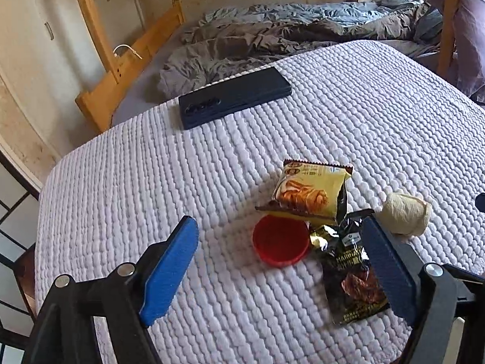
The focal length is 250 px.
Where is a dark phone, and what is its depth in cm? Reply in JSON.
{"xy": [234, 95], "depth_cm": 32.3}
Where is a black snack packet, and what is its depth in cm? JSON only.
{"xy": [354, 277], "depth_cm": 17.2}
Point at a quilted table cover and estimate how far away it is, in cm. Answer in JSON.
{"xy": [208, 178], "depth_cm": 25.5}
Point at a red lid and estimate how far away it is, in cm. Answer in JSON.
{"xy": [280, 243], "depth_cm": 19.3}
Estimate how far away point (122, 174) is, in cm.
26.8
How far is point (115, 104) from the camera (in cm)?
103.6
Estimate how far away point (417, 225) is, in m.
0.176
